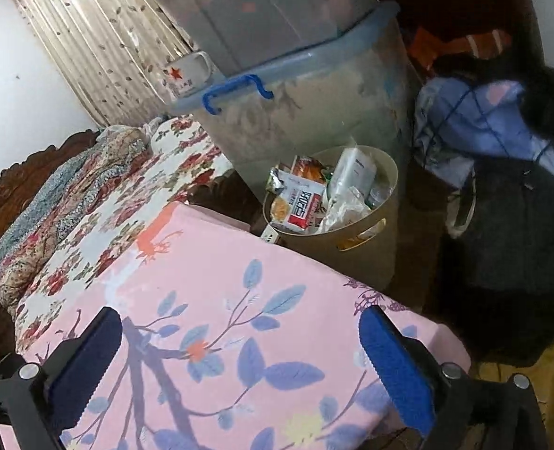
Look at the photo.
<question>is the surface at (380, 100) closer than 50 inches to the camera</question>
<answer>yep</answer>
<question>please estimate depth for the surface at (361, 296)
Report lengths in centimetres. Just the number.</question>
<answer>25.6</answer>
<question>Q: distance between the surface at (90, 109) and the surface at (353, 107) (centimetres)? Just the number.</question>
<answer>251.4</answer>
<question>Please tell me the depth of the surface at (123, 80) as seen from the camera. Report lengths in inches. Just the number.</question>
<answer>61.6</answer>
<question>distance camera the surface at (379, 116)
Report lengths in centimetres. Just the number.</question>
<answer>47.7</answer>
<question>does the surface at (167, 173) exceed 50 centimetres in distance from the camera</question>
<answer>yep</answer>
